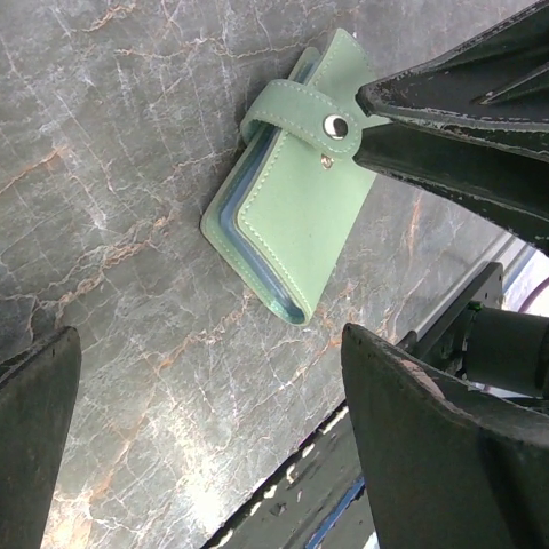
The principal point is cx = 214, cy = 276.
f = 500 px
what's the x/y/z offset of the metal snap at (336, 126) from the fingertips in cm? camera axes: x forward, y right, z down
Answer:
(3.1, 4.7, -7.3)
